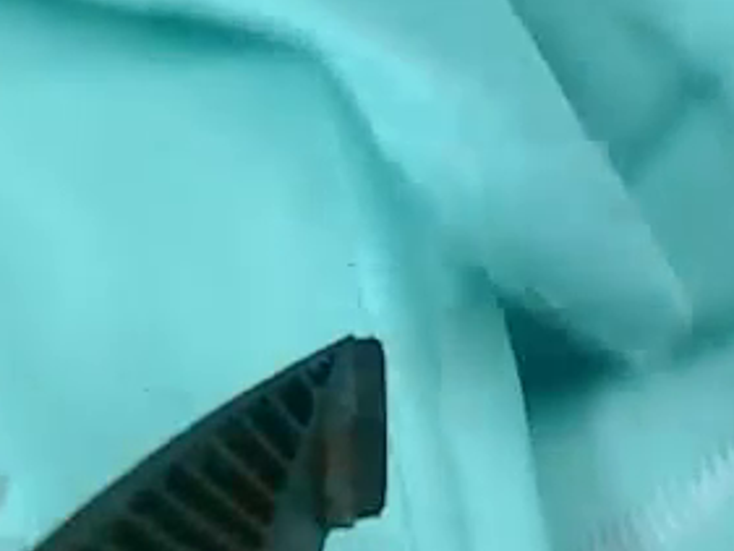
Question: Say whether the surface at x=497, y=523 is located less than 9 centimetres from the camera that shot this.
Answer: Nope.

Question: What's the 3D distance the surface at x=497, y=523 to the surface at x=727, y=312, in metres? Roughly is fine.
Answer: 0.05 metres.

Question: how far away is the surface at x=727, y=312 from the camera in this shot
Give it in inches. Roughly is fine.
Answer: 7 inches.

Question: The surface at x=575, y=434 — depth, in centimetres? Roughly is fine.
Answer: 17 centimetres.

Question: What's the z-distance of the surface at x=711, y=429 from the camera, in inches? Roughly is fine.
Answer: 7 inches.

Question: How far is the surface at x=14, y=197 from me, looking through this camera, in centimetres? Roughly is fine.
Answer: 16 centimetres.

